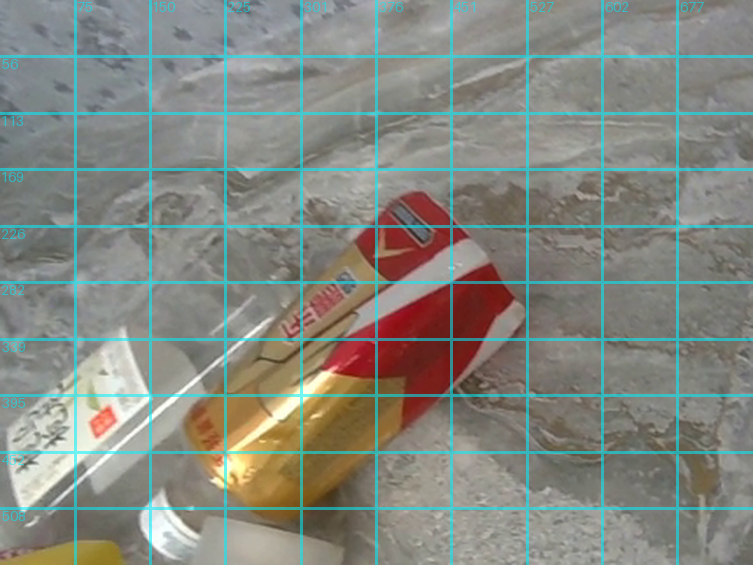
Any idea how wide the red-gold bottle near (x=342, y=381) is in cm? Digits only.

6.5

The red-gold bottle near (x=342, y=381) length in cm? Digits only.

18.0

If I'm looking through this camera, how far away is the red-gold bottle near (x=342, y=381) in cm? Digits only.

26.0

